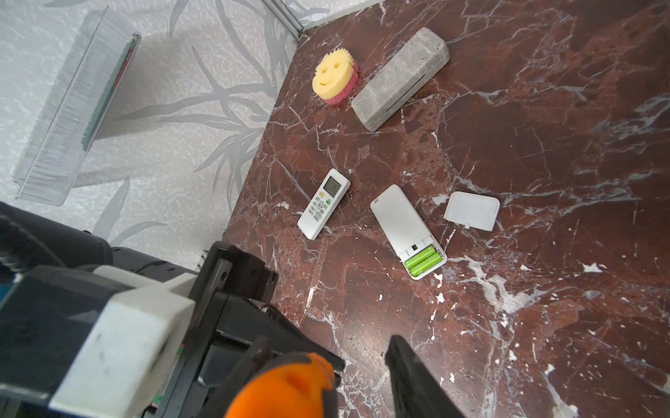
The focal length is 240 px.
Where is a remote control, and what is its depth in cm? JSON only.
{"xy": [333, 187], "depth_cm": 44.6}
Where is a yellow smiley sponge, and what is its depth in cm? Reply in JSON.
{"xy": [336, 76], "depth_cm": 48.9}
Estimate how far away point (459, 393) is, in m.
0.265
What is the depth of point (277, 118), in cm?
67.2
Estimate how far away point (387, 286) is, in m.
0.350
